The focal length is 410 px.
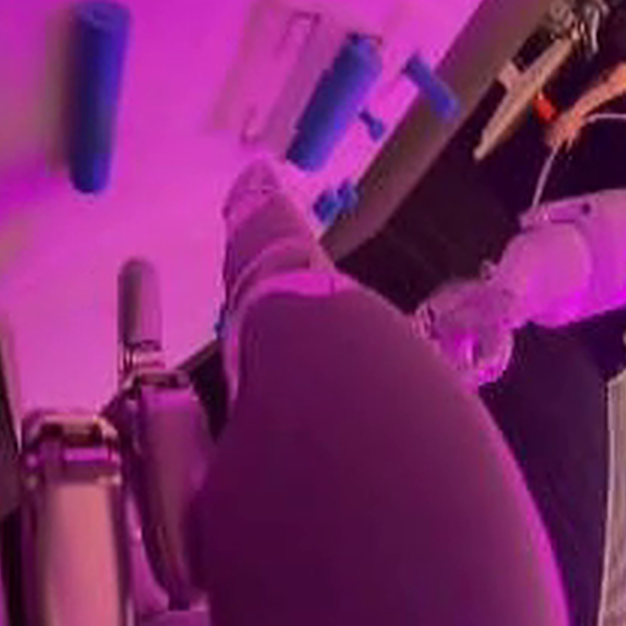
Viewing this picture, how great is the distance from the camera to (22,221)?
0.12 m

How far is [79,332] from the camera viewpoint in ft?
0.65

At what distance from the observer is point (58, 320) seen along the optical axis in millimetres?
174

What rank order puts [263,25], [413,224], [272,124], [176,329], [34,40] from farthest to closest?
[413,224], [176,329], [272,124], [263,25], [34,40]

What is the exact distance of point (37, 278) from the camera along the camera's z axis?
143 millimetres

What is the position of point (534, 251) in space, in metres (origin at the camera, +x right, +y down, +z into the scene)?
(0.249, -0.058, 0.428)

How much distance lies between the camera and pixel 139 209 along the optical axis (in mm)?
174

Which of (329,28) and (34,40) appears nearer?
(34,40)

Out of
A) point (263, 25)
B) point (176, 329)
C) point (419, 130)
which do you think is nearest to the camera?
point (263, 25)

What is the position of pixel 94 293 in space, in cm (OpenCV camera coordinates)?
(-11.1, -1.0, 18.7)

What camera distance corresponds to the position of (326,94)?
0.19 metres

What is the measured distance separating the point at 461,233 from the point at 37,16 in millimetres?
1907

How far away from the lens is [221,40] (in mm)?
143

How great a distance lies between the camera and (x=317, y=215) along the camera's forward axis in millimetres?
357

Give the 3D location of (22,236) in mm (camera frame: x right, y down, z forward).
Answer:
(-105, -26, 122)

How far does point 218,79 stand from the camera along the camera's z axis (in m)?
0.16

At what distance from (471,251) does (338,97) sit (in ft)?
5.81

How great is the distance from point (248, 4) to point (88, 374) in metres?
0.21

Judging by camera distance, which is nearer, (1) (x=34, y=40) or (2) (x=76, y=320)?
(1) (x=34, y=40)

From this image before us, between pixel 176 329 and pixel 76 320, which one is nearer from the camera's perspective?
pixel 76 320

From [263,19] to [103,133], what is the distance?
0.08 meters

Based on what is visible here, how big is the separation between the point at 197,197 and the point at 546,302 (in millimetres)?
389

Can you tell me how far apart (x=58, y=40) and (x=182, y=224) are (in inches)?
5.04
